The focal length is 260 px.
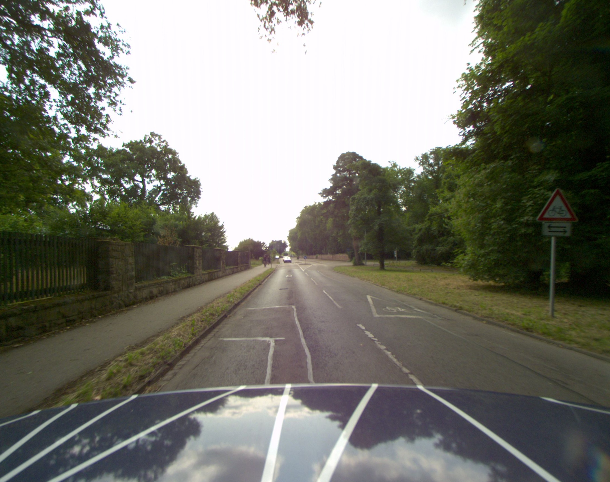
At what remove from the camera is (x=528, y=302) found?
27.5 feet

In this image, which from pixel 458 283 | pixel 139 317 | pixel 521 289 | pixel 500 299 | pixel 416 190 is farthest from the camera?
pixel 416 190

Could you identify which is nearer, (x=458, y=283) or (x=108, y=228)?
(x=458, y=283)

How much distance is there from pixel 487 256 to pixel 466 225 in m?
1.83

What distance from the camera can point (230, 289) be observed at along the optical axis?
12536mm

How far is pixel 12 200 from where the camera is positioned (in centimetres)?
586

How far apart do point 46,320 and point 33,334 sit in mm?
317

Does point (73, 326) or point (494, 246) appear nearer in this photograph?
point (73, 326)

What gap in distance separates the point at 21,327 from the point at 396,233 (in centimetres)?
2533

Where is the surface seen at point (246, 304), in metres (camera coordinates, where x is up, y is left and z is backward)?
(-2.40, 2.26, -9.41)

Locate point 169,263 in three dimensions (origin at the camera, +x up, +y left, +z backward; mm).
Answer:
(-936, 5740, -10331)

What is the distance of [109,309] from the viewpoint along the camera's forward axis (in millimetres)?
6361

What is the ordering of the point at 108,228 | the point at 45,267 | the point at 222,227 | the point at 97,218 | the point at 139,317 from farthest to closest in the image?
1. the point at 222,227
2. the point at 108,228
3. the point at 97,218
4. the point at 139,317
5. the point at 45,267

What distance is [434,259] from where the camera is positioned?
1297 inches

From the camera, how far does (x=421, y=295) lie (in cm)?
1029

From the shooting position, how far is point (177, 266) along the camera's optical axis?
11.0 m

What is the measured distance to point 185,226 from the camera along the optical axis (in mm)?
32029

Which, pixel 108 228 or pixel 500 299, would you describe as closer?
pixel 500 299

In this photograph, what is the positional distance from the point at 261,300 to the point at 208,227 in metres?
29.6

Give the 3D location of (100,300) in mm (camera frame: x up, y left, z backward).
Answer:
(-1486, 5167, -6015)

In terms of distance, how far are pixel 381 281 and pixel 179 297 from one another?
10866mm

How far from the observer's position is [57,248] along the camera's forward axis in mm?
5224

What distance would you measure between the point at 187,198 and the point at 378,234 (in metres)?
40.9
